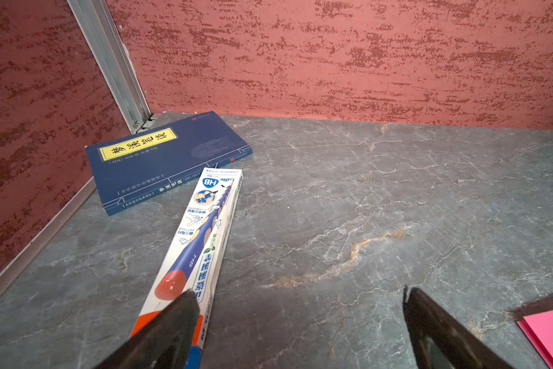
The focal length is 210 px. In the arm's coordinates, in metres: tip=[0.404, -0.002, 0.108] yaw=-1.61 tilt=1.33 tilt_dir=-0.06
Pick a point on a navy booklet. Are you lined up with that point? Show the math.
Navy booklet: at (140, 165)
Going straight down, the gripper lands at: (291, 358)
Offset right in the picture ≈ -0.205 m
Offset up in the picture ≈ 0.182 m
Picture right, in the arm's axes = (cos(yaw), sin(yaw)) = (cos(-1.61), sin(-1.61)) = (-0.039, -0.999)
Picture up, in the arm's axes = (-sin(yaw), cos(yaw)) = (0.999, -0.039)
Move = offset right * picture right + offset up * picture up = -0.205 * (-0.039, -0.999) + 0.182 * (0.999, -0.039) = (0.190, 0.198) m
Target = tip + move = (0.404, -0.002) + (0.190, 0.198) = (0.594, 0.196) m
Distance to move = sqrt(0.190^2 + 0.198^2) = 0.274 m
Lined up (within 0.02 m)? 0.274 >= 0.02, so no
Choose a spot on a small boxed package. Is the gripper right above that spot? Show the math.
Small boxed package: at (190, 267)
Going straight down, the gripper lands at: (291, 358)
Offset right in the picture ≈ -0.091 m
Offset up in the picture ≈ 0.055 m
Picture right, in the arm's axes = (cos(yaw), sin(yaw)) = (cos(-1.61), sin(-1.61)) = (-0.039, -0.999)
Picture up, in the arm's axes = (-sin(yaw), cos(yaw)) = (0.999, -0.039)
Move = offset right * picture right + offset up * picture up = -0.091 * (-0.039, -0.999) + 0.055 * (0.999, -0.039) = (0.058, 0.089) m
Target = tip + move = (0.404, -0.002) + (0.058, 0.089) = (0.462, 0.087) m
Distance to move = sqrt(0.058^2 + 0.089^2) = 0.106 m
Lined up (within 0.02 m)? 0.106 >= 0.02, so no
